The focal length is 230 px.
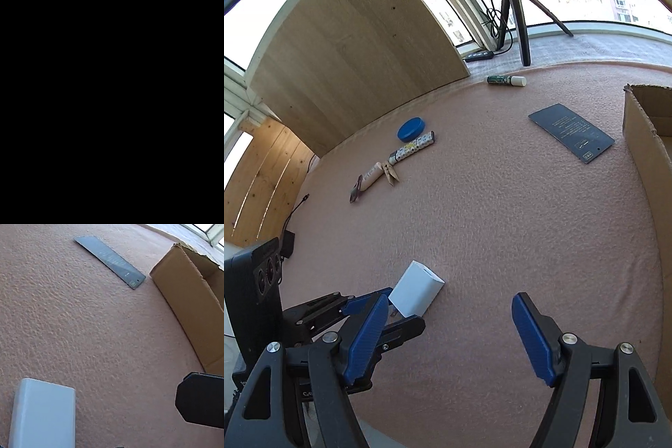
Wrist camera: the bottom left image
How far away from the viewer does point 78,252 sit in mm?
268

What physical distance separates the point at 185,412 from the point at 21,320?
13.4cm

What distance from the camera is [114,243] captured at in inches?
13.30

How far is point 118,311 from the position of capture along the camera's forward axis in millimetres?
240

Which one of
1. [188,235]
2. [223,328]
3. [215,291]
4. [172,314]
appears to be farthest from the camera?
[188,235]

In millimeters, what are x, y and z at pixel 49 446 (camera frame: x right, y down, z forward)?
(-30, 55, 105)

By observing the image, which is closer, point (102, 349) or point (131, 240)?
point (102, 349)

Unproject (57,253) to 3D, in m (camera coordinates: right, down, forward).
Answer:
(-0.055, -0.094, 0.245)

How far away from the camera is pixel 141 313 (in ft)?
0.868

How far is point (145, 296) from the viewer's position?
29.1 cm

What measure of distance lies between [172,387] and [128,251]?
0.720ft

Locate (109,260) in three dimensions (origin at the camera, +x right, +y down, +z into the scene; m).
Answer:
(0.001, -0.098, 0.294)

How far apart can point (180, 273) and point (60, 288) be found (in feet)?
0.527

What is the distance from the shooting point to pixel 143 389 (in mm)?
200

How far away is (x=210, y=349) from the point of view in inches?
10.59

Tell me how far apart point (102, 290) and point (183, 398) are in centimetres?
17.9

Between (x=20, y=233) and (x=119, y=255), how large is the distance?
0.140 m

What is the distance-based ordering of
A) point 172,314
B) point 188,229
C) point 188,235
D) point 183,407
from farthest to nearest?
point 188,229, point 188,235, point 172,314, point 183,407

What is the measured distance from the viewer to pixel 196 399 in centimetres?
8.5

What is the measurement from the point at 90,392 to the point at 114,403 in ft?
0.069

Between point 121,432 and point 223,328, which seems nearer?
point 121,432

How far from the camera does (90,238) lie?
0.304m

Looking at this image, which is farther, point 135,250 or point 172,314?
point 135,250
